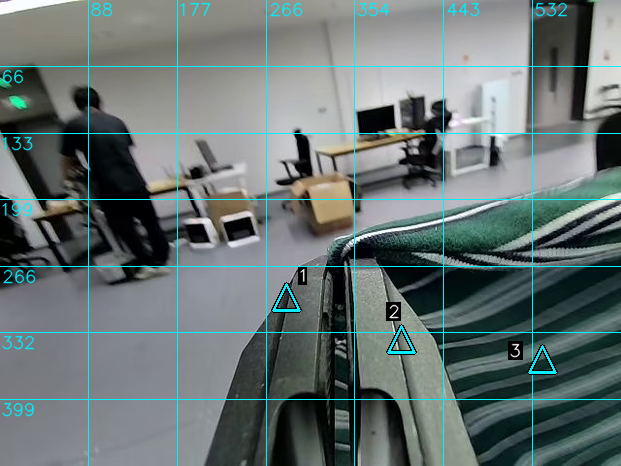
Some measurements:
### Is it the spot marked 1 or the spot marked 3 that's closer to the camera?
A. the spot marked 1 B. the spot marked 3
A. the spot marked 1

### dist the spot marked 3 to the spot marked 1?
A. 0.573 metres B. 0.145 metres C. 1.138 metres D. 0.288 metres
B. 0.145 metres

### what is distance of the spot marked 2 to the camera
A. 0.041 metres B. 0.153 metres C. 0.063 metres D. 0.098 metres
C. 0.063 metres

